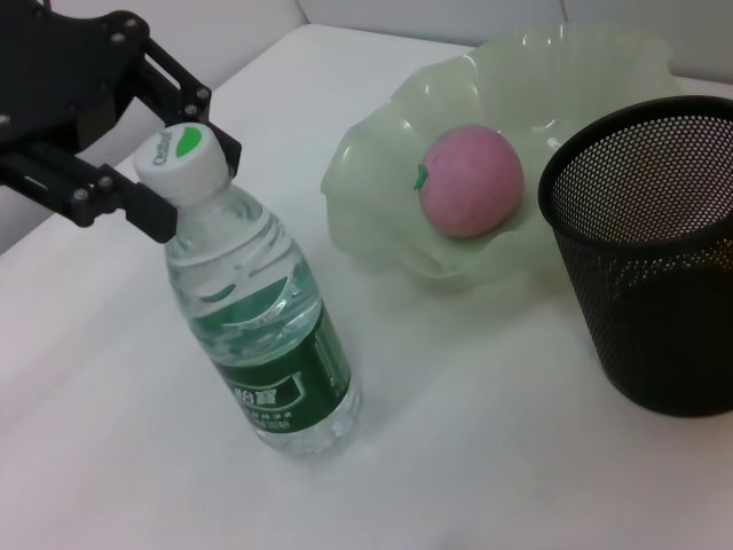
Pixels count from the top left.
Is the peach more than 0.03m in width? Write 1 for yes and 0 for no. 1
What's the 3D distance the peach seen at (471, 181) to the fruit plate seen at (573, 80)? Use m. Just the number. 0.113
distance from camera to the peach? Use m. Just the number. 0.389
